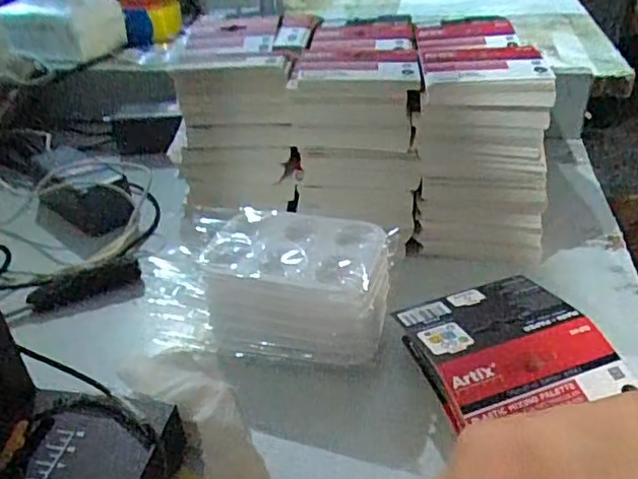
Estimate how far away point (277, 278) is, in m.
0.40
